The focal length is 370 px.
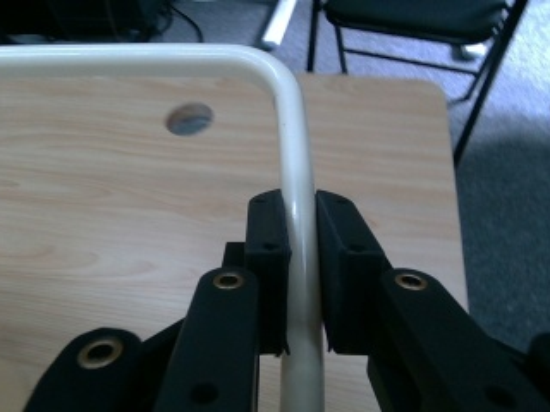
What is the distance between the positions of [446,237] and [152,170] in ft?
0.834

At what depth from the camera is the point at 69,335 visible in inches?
10.08

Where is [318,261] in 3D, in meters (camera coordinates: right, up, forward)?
(0.011, -0.014, 0.092)

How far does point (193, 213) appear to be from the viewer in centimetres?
31.0

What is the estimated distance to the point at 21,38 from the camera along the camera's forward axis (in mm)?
1384

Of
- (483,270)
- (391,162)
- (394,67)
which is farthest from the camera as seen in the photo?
(394,67)

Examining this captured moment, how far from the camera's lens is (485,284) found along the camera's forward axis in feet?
2.932

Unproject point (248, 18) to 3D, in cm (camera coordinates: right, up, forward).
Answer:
(-11.9, 83.7, 165.0)

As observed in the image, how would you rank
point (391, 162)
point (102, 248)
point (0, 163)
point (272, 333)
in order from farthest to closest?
1. point (0, 163)
2. point (391, 162)
3. point (102, 248)
4. point (272, 333)

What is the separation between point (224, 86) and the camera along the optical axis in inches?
15.99

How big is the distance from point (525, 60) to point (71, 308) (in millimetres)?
1593

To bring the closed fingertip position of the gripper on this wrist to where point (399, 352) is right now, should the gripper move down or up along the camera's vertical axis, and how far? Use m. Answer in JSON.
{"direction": "down", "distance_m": 0.019}

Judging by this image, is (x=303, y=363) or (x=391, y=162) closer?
(x=303, y=363)

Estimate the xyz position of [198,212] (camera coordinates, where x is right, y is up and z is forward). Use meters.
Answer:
(-0.064, -0.005, 0.311)

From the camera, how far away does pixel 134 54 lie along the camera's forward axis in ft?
0.430

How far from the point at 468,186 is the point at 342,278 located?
1.109 metres

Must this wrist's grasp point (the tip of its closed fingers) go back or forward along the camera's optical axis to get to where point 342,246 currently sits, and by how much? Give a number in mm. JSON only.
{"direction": "back", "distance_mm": 36}

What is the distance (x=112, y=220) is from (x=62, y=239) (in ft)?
0.140

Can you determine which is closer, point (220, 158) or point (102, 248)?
point (102, 248)

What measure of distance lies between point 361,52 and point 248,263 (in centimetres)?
128.7

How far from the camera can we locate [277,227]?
0.085 metres

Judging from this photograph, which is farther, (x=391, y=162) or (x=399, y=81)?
(x=399, y=81)

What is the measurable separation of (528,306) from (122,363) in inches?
40.23

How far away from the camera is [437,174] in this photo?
318 mm

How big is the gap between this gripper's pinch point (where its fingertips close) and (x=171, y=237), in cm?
20.6

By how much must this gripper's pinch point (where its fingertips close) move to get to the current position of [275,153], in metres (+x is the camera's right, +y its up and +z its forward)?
(-0.004, 0.054, 0.230)

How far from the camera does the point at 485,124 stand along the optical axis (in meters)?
1.178
